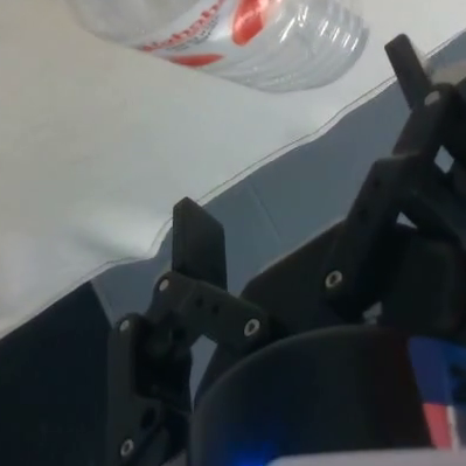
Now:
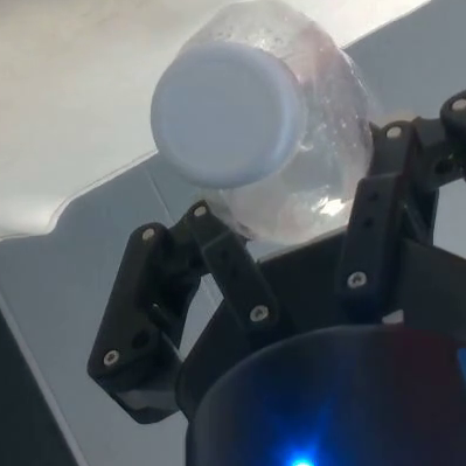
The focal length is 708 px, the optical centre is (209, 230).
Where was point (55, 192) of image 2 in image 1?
[153, 210]
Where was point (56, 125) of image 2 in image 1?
[126, 110]
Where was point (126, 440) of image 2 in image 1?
out of view
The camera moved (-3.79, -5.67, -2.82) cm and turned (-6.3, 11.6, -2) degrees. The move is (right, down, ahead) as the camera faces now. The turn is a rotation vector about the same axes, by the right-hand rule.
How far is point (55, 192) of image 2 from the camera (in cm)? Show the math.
Same point in image 1: (153, 210)
Lens distortion: small
Without the rotation = (153, 210) rotated by (6.3, -11.6, 2) degrees = (5, 124)
Parallax in y = 124 - 192 = -68 px
Pixels from centre = 124 - 230 = -106 px
Depth = (focal length · move down - pixels from centre · move ahead) / parallax = (708 · (-5.67) - (-106) · (-2.82)) / (-68) = (-4014.36 - 298.92) / (-68) = -4313.28 / (-68) = 63.4 cm
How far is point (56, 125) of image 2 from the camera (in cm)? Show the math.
Same point in image 1: (126, 110)
Lens distortion: small
Without the rotation = (126, 110) rotated by (6.3, -11.6, 2) degrees = (-23, 15)
Parallax in y = 15 - 125 = -110 px
Pixels from centre = 15 - 230 = -215 px
Depth = (focal length · move down - pixels from centre · move ahead) / parallax = (708 · (-5.67) - (-215) · (-2.82)) / (-110) = (-4014.36 - 606.3) / (-110) = -4620.66 / (-110) = 42.0 cm
